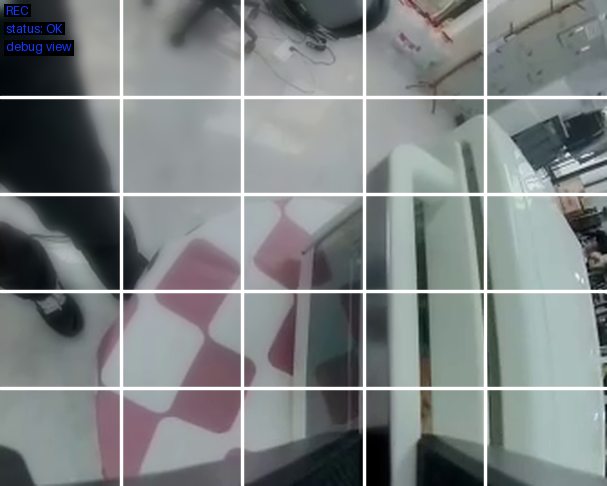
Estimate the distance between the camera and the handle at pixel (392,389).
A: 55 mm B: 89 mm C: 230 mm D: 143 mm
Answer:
B
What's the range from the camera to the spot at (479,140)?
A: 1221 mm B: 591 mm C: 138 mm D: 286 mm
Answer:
C
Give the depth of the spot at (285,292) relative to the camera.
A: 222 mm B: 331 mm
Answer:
B
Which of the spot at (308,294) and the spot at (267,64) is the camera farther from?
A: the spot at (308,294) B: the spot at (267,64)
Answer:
B
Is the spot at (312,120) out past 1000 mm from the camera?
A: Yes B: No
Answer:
A
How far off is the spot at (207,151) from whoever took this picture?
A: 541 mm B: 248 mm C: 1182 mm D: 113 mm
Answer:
C
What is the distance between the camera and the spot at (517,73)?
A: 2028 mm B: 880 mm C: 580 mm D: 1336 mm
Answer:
A
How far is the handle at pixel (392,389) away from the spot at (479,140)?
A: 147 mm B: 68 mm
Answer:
A
